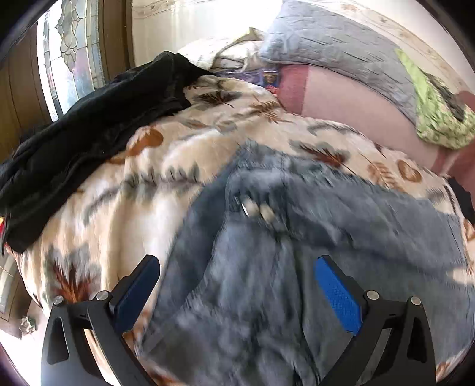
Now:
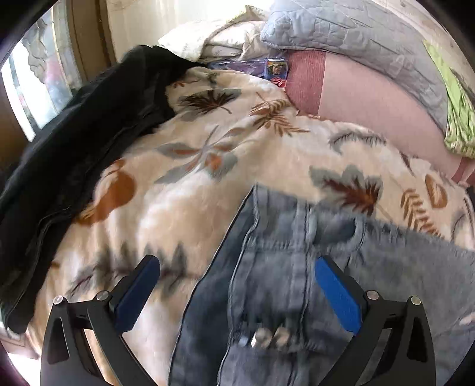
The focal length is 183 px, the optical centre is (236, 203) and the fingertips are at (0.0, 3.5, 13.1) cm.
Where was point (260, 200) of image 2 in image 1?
[252, 146]
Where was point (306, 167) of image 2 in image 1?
[286, 138]
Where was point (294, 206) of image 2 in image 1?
[275, 152]
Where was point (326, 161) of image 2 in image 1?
[303, 137]
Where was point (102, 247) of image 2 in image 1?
[131, 170]
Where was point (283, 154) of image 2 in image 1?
[270, 131]
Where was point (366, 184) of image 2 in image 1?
[335, 153]
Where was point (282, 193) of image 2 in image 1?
[266, 146]
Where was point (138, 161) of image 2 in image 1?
[165, 126]
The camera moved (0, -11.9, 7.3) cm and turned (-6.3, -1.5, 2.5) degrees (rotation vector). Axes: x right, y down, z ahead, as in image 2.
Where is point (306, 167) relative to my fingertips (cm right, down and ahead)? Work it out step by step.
In image 1: (286, 138)
Lens distortion: too large to triangulate
Depth by eye ≈ 25.5 cm
Right of the camera ≈ 10.4 cm
Down from the camera ≈ -5.5 cm
From the fingertips = (right, down, depth) - fingertips = (10.4, -5.5, 25.5) - (0.0, 3.5, 13.1) = (10.4, -9.0, 12.4) cm
Between the fingers? no
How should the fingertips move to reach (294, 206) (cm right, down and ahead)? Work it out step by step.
In image 1: (275, 152)
Lens distortion: small
With the camera's turn undone = (275, 152) rotated by (6.3, 1.5, -2.5) degrees = (279, 127)
Parallax in y = 127 - 206 = -79 px
Pixels from centre = 127 - 203 = -76 px
Depth = (focal length · move down - pixels from centre · move ahead) / parallax = (183 · (-11.9) - (-76) · 7.3) / (-79) = (-2177.7 - (-554.8)) / (-79) = -1622.9 / (-79) = 20.5 cm
Right of the camera ≈ 6.7 cm
Down from the camera ≈ 0.3 cm
From the fingertips = (right, down, depth) - fingertips = (6.7, 0.3, 20.5) - (0.0, 3.5, 13.1) = (6.7, -3.2, 7.4) cm
Between the fingers? no
